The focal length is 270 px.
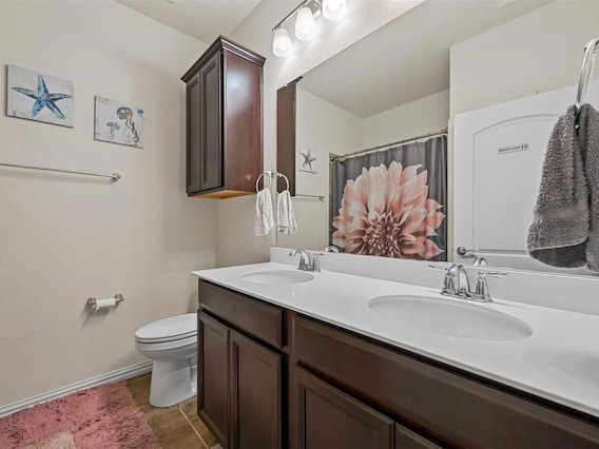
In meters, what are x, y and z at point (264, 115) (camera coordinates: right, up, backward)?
(-0.26, 0.80, -1.97)

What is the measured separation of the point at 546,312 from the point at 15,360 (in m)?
2.55

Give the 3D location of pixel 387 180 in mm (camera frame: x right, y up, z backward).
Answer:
(417, 208, -1295)

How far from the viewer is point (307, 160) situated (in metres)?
1.66

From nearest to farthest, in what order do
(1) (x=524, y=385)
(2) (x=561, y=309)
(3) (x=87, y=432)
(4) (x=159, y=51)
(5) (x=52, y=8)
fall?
(1) (x=524, y=385), (2) (x=561, y=309), (3) (x=87, y=432), (5) (x=52, y=8), (4) (x=159, y=51)

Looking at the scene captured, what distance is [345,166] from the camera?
1.45m

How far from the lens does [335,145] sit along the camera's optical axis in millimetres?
1491

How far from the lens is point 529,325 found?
0.69m

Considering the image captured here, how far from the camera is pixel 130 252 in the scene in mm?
1986

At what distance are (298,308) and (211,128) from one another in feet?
4.94

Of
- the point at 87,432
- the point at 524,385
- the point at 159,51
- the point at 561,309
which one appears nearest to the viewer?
the point at 524,385

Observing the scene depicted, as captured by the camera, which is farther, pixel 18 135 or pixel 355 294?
pixel 18 135

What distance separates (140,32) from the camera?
6.68 ft

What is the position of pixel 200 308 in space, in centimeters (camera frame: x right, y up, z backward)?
(-53, -45, -144)

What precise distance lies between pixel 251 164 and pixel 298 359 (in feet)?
4.51

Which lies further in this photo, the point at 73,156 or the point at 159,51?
the point at 159,51

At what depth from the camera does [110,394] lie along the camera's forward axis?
173 centimetres

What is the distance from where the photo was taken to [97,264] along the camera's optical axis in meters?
1.84

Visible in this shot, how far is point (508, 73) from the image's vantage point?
93 cm

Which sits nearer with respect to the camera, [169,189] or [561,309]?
[561,309]

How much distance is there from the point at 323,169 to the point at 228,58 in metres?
1.00

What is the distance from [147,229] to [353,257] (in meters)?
1.61

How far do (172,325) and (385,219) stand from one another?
1.49 m
